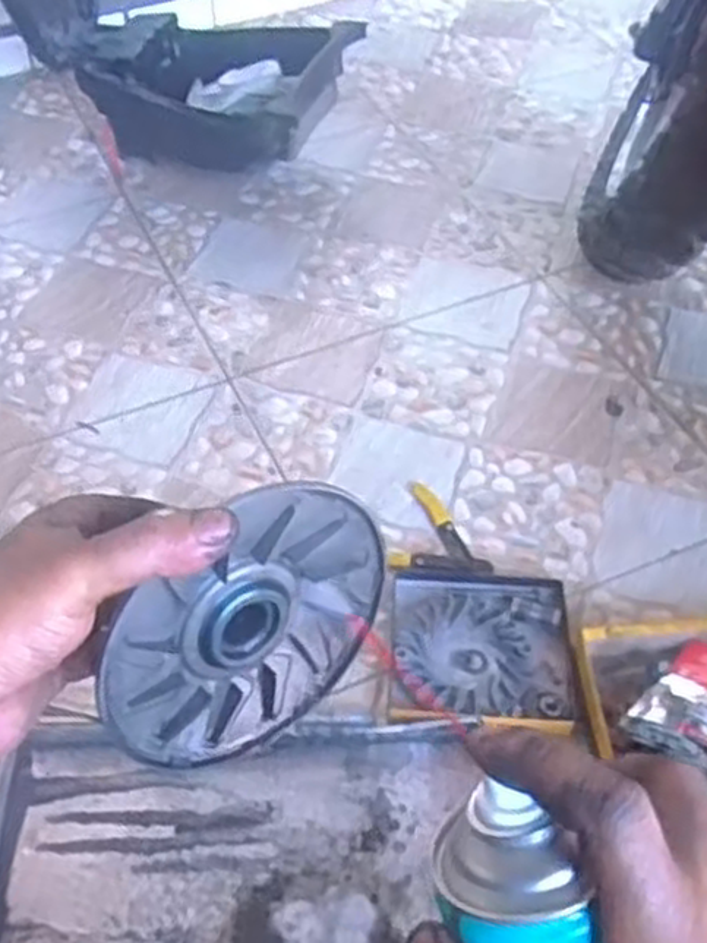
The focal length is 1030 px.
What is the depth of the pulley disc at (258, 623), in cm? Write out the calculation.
Opposite edges: (120, 745), (368, 513)
Actual size: about 14.1 cm
Apparent size = sqrt((368 - 120)^2 + (745 - 513)^2) = 340 px
Distance = focal length * actual size / apparent size = 1030 * 14.1 / 340 = 42.7 cm
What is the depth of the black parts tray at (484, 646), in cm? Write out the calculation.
Opposite edges: (385, 636), (570, 636)
Actual size: about 16.2 cm
Apparent size = 570 - 385 = 185 px
Distance = focal length * actual size / apparent size = 1030 * 16.2 / 185 = 90.2 cm
